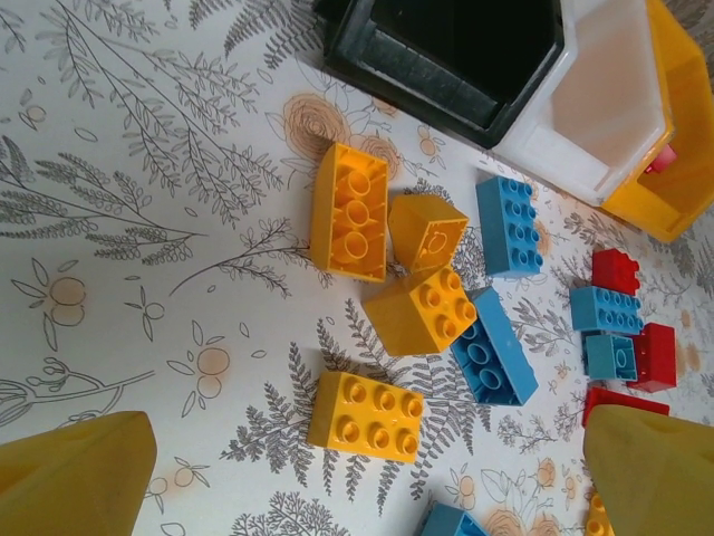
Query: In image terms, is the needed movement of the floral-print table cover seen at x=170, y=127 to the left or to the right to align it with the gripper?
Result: right
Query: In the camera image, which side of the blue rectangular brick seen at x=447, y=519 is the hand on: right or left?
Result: left
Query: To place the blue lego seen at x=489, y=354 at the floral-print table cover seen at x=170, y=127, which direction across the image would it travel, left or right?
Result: left
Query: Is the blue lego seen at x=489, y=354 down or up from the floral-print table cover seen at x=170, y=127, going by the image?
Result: down
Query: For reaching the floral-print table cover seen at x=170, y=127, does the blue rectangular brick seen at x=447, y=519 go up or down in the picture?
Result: up
